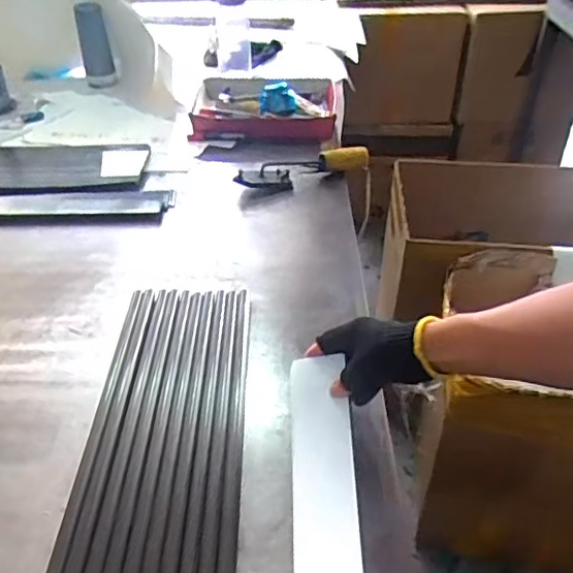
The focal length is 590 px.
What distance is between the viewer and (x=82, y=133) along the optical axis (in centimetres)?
132.9

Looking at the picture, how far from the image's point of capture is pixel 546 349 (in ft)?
1.63

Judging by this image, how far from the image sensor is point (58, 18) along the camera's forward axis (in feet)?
5.06

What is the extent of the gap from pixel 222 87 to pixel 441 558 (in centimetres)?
125.0

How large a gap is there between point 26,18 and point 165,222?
0.88m

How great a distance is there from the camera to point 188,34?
1939 millimetres

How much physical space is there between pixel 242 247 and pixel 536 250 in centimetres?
73.2

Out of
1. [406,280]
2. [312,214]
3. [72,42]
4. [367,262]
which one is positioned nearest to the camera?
[312,214]

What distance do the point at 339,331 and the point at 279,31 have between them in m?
1.45

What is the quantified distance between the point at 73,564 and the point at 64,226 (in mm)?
644

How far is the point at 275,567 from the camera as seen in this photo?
1.770ft

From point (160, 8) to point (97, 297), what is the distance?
150.1 cm

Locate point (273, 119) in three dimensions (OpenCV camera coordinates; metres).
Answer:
(-0.029, -0.353, 1.292)

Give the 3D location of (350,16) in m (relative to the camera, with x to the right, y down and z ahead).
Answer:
(0.217, -0.915, 2.101)

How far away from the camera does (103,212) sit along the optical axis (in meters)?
1.05

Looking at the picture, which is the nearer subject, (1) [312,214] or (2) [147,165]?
(1) [312,214]

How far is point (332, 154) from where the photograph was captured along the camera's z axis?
1161mm

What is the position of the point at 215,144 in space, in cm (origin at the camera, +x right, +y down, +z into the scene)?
(-15.2, -30.1, 128.9)

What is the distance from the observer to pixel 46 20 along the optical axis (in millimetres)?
1553

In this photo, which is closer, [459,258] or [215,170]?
[215,170]

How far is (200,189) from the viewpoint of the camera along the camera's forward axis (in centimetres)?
115.1

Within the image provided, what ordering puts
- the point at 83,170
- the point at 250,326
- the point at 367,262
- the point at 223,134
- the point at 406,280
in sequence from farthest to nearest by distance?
1. the point at 367,262
2. the point at 406,280
3. the point at 223,134
4. the point at 83,170
5. the point at 250,326

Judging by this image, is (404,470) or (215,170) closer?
(215,170)
